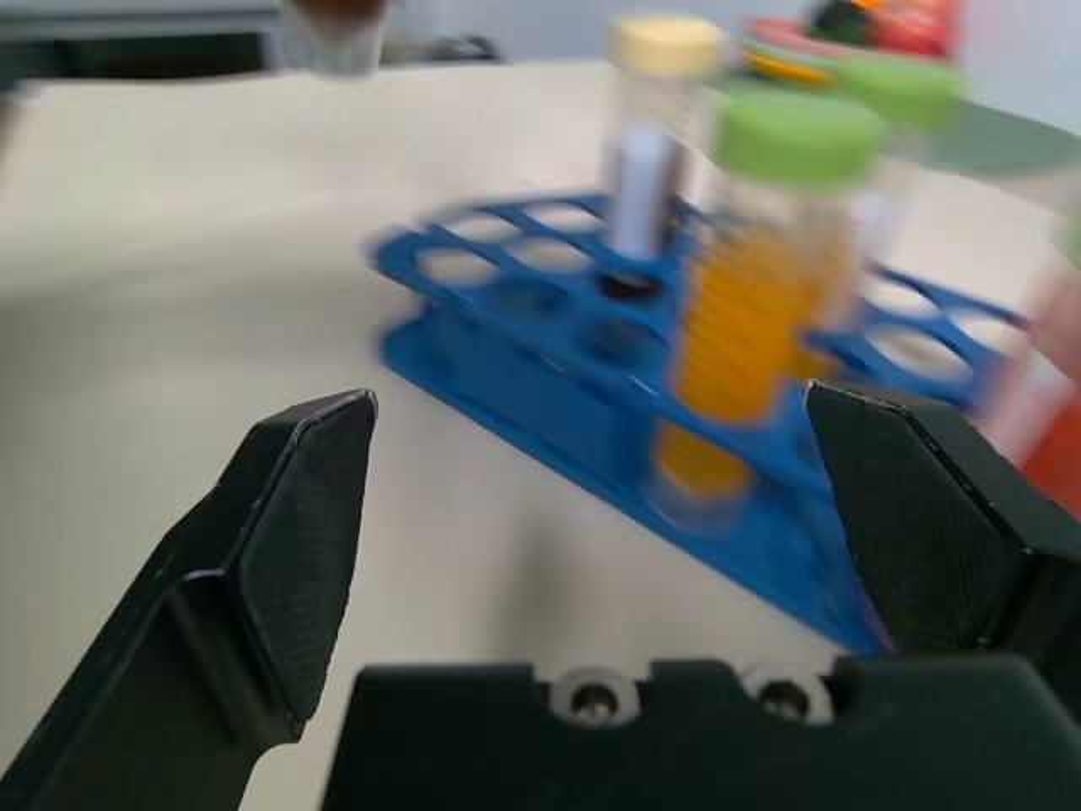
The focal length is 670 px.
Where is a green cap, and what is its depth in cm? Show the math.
Location: (782, 139)
Opposite edges: (720, 128), (875, 152)
Apparent span = √((875 − 720)² + (152 − 128)²) = 157 px
True span ≈ 3.1 cm
Distance = focal length × true span ÷ apparent span = 670 × 3.1 ÷ 157 = 13.2 cm
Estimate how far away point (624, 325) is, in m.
0.209
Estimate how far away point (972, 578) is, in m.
0.066
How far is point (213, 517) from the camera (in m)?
0.066
